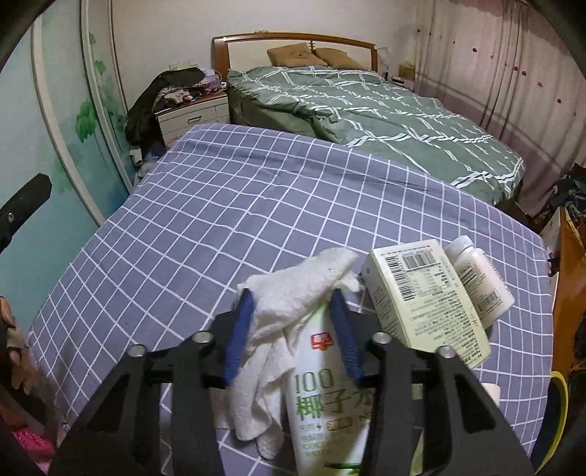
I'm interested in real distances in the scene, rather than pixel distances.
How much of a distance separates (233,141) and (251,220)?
165 mm

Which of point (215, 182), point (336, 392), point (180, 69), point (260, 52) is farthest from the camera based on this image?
point (260, 52)

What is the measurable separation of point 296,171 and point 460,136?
4.284 feet

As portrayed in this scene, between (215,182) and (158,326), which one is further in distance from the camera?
(215,182)

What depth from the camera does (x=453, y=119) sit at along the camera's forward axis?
3.908 feet

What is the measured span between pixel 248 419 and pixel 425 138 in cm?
109.5

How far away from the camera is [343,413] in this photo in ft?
0.255

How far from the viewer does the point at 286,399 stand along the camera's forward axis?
8.8 centimetres

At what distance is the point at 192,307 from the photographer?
0.162 m

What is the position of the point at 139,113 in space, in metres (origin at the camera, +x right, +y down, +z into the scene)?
(-1.211, -1.011, 1.295)

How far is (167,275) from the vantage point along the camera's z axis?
0.180 metres

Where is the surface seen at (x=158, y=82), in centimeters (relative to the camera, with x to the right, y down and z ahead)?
(-101.7, -120.9, 119.8)

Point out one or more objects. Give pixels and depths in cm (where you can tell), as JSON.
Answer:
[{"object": "pale green carton", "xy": [421, 297], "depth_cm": 13.7}, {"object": "coconut water carton", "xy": [326, 399]}, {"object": "blue checked tablecloth", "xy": [238, 204], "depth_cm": 23.8}, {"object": "white crumpled tissue", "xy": [293, 289], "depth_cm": 11.5}, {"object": "white pill bottle", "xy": [480, 278], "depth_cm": 13.3}]

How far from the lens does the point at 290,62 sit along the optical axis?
1524 millimetres

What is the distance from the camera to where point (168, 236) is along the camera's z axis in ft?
0.688

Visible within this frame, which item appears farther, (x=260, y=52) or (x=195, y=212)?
(x=260, y=52)

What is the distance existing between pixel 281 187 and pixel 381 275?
0.155 m

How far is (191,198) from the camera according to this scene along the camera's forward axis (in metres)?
0.248
